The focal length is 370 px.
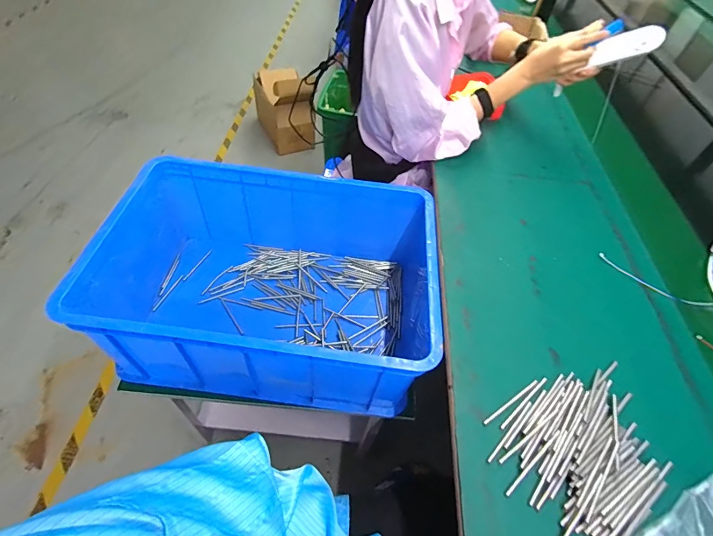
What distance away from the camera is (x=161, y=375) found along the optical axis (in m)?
0.727

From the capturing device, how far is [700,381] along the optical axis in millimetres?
561

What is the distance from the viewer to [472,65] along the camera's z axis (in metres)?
1.140

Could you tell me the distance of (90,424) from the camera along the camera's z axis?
3.771 ft

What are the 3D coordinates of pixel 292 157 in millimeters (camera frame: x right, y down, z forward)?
(-362, -616, 2089)

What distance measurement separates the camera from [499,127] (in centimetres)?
94.1

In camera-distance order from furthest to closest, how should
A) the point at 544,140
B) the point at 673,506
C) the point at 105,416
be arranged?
the point at 105,416
the point at 544,140
the point at 673,506

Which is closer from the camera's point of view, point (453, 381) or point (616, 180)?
point (453, 381)

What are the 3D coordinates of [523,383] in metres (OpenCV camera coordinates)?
(0.237, 0.165, 0.536)

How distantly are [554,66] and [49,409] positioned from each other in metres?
1.691

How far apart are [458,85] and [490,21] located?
164mm

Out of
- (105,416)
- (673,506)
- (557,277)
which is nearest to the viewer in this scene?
(673,506)

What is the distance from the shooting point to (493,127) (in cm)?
93.7

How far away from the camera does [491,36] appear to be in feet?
3.280

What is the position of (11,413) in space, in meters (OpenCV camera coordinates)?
(-1.116, 0.467, 1.168)

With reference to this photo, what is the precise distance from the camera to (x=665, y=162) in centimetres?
181.6

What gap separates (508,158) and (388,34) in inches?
15.25

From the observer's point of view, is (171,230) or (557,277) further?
(171,230)

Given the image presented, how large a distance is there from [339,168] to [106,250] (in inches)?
28.59

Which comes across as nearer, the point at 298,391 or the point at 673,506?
the point at 673,506

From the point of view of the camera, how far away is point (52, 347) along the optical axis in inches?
51.83

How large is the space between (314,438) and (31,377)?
1032 mm

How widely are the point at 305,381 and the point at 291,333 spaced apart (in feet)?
0.584
